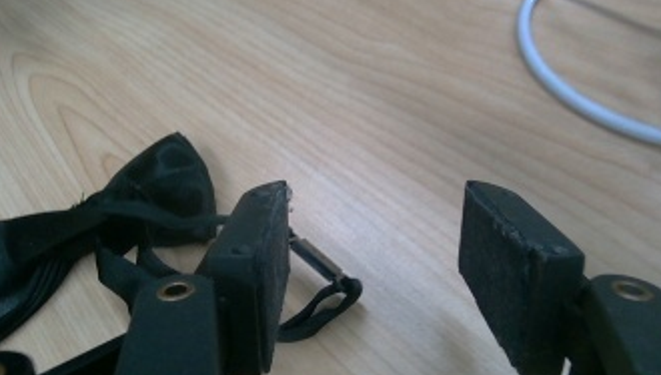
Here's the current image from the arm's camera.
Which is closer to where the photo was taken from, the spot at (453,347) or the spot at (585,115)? the spot at (453,347)
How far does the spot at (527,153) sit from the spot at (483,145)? 1.6 cm
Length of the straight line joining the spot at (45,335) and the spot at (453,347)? 13.5 cm
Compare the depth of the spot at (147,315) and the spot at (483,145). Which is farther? the spot at (483,145)
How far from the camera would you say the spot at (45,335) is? 14.9 cm
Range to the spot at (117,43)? 24.4 cm
